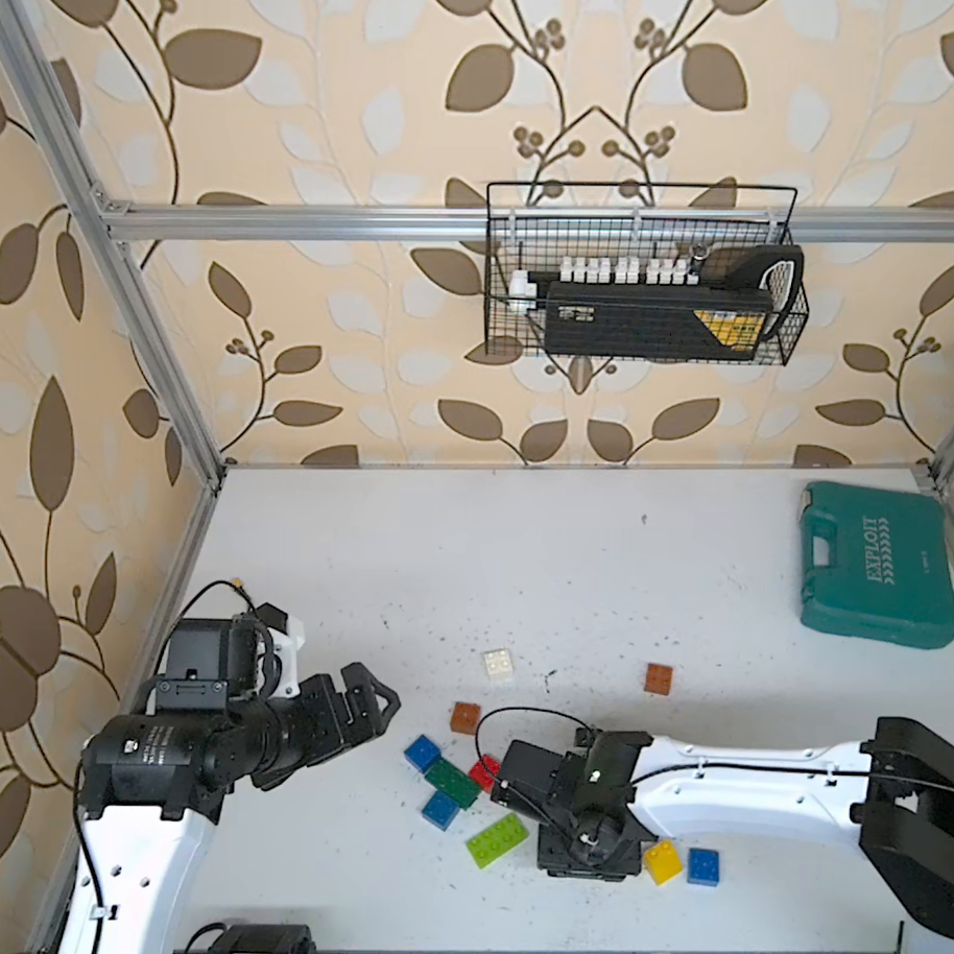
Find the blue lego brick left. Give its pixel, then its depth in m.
(439, 809), 0.872 m
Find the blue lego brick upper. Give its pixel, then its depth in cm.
(422, 752), 91.5 cm
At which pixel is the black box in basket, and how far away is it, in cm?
(739, 299), 83.6 cm
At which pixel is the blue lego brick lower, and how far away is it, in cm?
(705, 866), 82.8 cm
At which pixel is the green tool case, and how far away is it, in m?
(878, 562), 1.043 m
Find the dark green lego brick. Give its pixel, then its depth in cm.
(454, 783), 89.8 cm
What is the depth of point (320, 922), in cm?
82.1
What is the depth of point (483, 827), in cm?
87.3
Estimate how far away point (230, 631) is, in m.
0.563
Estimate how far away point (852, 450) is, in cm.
123.4
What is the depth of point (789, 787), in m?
0.509
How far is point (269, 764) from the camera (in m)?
0.597
